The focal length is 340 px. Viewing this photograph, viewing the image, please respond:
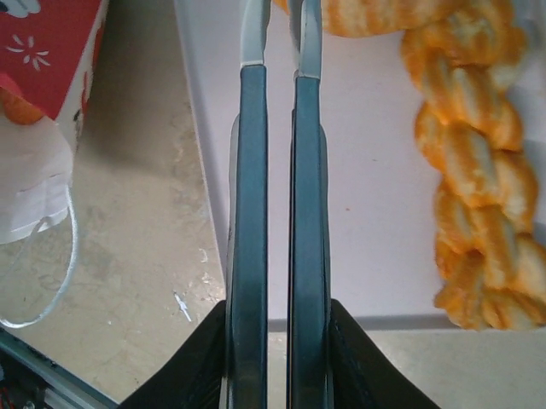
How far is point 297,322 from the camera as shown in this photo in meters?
0.08

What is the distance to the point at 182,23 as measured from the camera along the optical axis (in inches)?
12.60

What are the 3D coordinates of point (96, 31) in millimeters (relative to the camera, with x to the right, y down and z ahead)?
(-143, -139, 269)

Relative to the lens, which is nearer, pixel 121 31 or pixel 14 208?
pixel 14 208

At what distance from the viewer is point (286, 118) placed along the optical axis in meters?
0.29

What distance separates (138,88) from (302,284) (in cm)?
33.9

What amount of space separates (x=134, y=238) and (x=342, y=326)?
0.34 meters

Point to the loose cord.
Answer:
[74,235]

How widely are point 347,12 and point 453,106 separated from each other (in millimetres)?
94

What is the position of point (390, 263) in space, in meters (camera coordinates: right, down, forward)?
(0.092, 0.048, 0.263)

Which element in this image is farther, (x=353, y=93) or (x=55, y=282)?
(x=55, y=282)

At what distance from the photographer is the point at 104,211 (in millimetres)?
381

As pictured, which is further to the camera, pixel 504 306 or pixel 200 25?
pixel 200 25

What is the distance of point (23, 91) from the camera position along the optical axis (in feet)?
0.62

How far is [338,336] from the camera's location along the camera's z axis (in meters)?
0.07

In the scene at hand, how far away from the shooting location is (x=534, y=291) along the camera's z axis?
212 mm

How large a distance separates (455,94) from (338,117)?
0.281ft

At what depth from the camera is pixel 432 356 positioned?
10.12 inches
